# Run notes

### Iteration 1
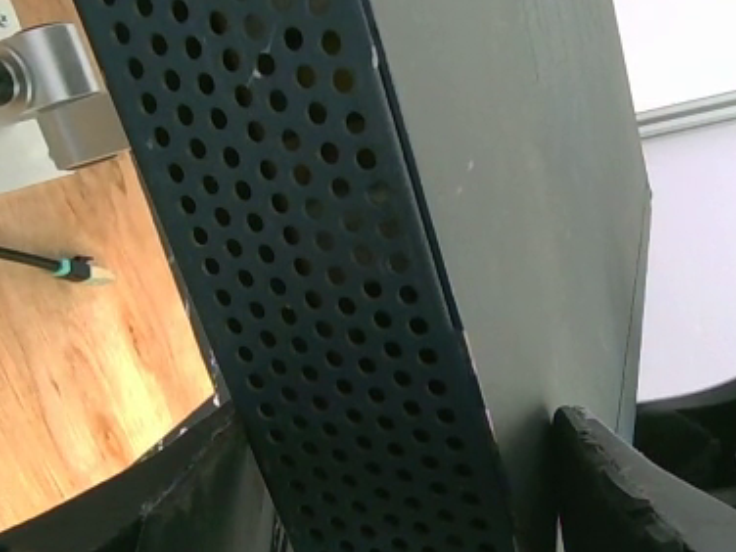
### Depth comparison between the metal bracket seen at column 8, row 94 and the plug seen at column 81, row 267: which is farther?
The plug


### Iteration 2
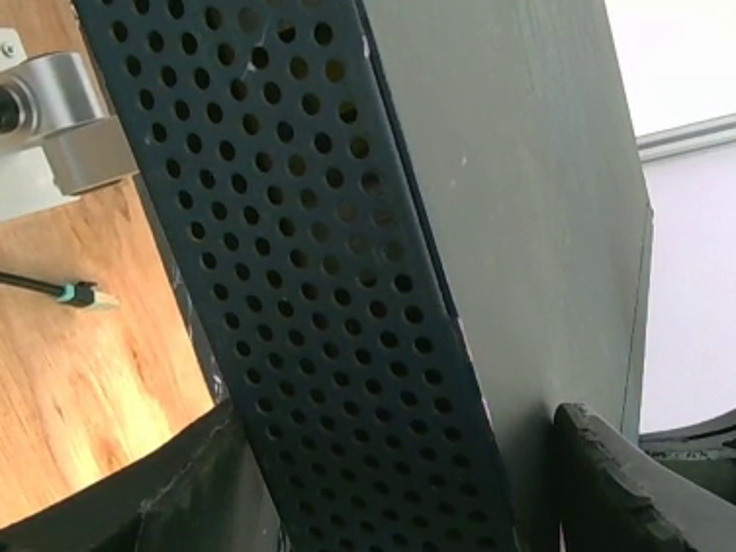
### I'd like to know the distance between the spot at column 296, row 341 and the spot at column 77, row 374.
About 36.1 cm


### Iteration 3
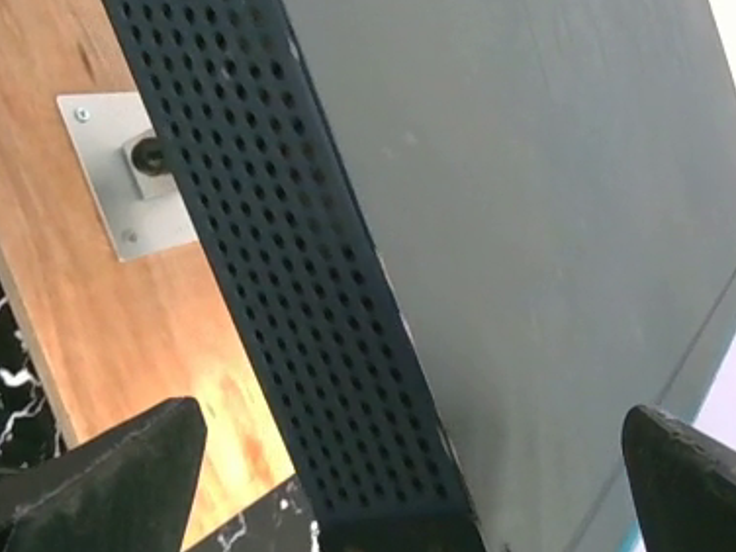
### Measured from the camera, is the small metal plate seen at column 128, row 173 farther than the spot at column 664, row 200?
Yes

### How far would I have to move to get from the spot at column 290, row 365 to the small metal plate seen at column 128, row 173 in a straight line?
About 35.2 cm

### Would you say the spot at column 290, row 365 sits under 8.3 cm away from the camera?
No

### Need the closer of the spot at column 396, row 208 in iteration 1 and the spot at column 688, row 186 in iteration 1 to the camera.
The spot at column 396, row 208 in iteration 1

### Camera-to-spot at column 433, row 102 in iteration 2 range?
About 11.5 cm


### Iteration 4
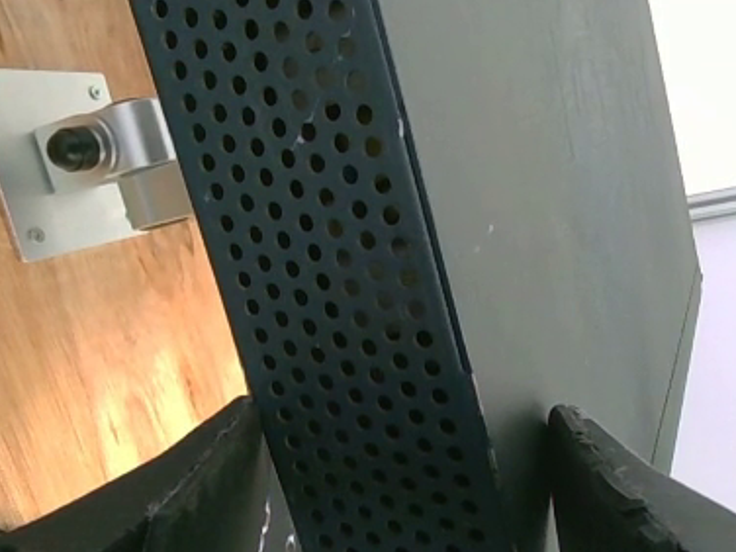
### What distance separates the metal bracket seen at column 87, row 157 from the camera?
About 40.4 cm

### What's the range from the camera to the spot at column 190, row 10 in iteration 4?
About 12.2 cm

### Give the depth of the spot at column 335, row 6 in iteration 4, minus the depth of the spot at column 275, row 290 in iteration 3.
-4.3 cm

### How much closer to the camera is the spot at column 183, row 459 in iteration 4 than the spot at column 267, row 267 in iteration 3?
4.5 cm

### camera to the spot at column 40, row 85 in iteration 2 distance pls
About 37.9 cm

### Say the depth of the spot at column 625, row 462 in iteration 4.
About 10.7 cm

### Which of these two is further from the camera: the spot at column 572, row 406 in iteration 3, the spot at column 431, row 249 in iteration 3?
The spot at column 572, row 406 in iteration 3

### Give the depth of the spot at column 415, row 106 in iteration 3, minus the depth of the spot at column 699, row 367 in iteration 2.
-73.4 cm

